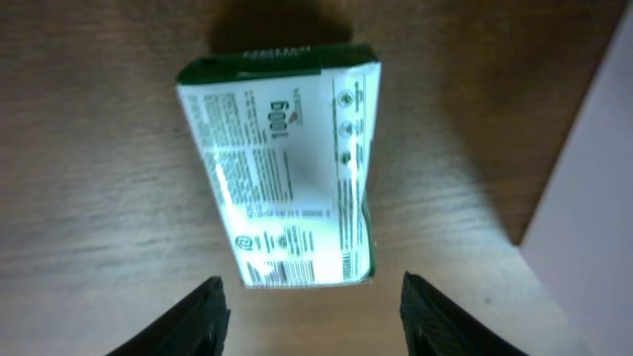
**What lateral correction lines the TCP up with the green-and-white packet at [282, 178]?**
1.0 cm to the left

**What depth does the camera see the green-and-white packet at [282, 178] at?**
~9.9 cm

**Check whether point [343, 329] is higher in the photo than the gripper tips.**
No

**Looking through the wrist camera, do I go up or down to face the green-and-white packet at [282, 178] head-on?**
Up

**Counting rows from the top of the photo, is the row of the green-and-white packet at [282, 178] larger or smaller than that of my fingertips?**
Smaller

